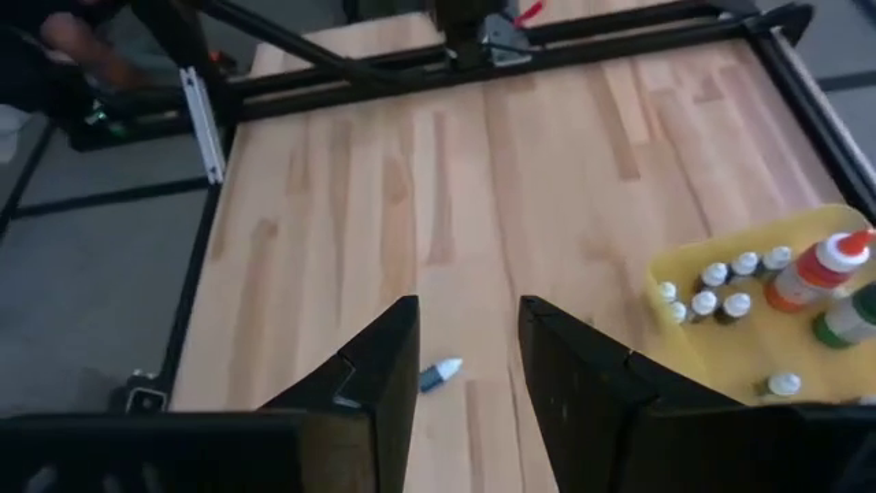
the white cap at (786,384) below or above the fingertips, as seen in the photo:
Below.
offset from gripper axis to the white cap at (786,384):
Right by 26.6 centimeters, then down by 17.0 centimeters.
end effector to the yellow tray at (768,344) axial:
24.8 centimeters.
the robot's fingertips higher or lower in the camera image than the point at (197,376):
Higher.
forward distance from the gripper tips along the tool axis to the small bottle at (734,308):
24.7 centimeters.
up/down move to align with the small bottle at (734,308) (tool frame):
Down by 13.4 centimeters.
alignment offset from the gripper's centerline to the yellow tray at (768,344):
Right by 29.2 centimeters, then down by 17.1 centimeters.
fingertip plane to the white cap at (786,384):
19.1 centimeters.
